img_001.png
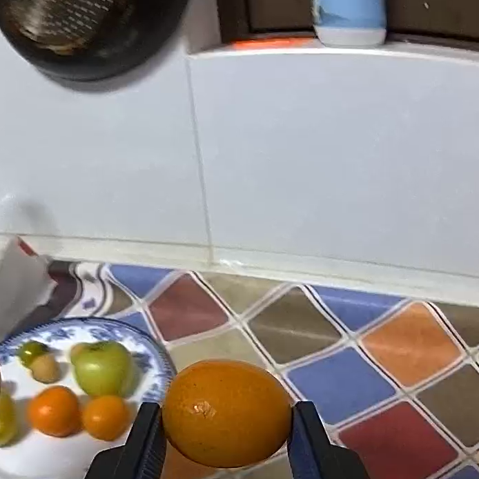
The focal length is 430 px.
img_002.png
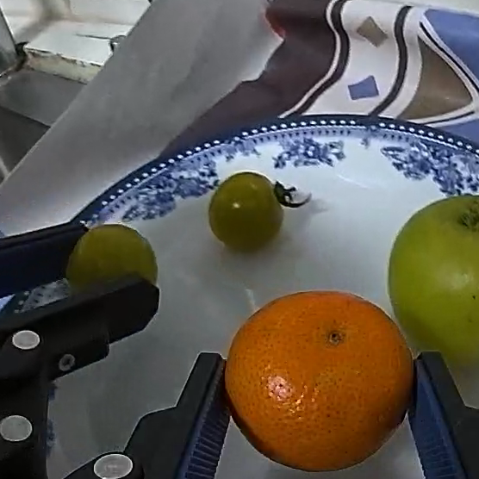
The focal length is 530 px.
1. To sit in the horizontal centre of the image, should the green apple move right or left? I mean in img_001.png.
Right
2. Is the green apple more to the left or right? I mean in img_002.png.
Right
